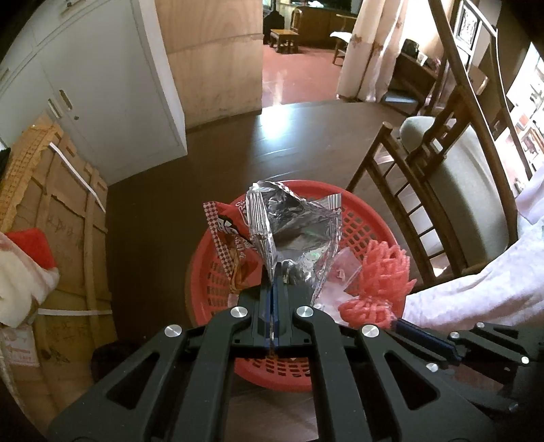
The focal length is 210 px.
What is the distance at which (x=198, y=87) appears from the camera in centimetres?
100.2

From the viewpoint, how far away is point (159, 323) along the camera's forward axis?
0.61 m

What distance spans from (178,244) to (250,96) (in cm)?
102.7

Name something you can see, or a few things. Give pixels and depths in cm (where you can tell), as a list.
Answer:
- wooden chair [442,190]: 37.7 cm
- white cabinet [102,95]
- red plastic mesh basket [360,224]

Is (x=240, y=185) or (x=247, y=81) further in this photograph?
(x=247, y=81)

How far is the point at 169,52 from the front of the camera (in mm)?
730

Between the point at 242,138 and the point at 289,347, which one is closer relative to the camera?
the point at 289,347

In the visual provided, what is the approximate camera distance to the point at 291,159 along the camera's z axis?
103.4 cm

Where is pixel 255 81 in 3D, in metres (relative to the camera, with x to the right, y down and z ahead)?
(-0.107, -0.847, 1.111)

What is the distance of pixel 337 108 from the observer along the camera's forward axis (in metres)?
1.31

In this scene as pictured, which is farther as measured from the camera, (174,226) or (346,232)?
(174,226)

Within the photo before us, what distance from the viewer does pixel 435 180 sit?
391 mm

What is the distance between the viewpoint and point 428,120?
0.41 m

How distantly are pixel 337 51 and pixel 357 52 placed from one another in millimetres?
1296

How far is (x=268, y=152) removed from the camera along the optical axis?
105.1cm

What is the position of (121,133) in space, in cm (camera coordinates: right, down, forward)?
(-65.3, -36.4, 68.0)

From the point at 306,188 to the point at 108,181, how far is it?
3.638 ft

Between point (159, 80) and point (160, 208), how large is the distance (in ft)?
1.77
